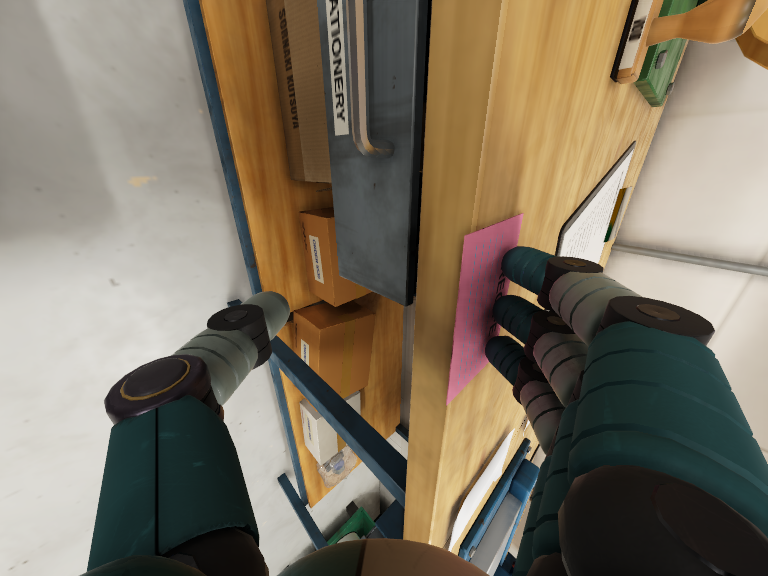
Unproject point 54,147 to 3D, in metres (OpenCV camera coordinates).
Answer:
(-0.717, -0.306, 0.585)

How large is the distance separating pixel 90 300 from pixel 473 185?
983mm

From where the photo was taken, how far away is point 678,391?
0.063 m

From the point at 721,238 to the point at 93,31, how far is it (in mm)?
1391

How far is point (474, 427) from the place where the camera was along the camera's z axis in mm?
280

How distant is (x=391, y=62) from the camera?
19.8 centimetres

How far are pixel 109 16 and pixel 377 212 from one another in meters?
0.849

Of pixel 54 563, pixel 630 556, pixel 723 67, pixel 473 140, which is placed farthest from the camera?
pixel 54 563

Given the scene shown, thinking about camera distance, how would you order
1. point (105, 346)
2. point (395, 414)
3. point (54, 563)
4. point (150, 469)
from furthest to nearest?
point (395, 414)
point (54, 563)
point (105, 346)
point (150, 469)

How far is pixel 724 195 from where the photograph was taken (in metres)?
0.537

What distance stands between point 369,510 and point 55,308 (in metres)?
2.480

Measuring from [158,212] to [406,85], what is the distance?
83.7 cm

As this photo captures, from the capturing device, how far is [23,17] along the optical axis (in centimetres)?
51.5

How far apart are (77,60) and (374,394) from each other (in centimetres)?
142.2

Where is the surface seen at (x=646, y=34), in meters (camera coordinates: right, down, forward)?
(0.210, -0.203, 0.216)

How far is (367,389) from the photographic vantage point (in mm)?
1301

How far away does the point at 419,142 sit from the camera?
0.692ft

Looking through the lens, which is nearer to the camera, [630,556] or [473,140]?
[630,556]

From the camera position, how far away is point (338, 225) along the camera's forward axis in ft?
1.013

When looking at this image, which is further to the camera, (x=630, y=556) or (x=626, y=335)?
(x=626, y=335)

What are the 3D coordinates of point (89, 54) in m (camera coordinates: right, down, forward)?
(-0.635, -0.503, 0.580)

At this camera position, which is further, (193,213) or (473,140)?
(193,213)

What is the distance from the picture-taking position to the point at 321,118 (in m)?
0.554
